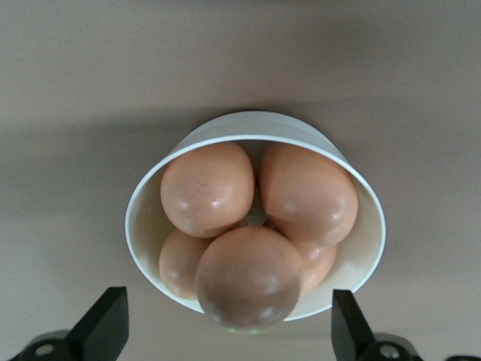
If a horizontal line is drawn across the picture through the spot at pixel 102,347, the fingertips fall above it.
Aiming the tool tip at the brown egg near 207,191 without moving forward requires 10 millimetres to the left and 47 millimetres up.
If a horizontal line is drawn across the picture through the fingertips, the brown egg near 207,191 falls above it.
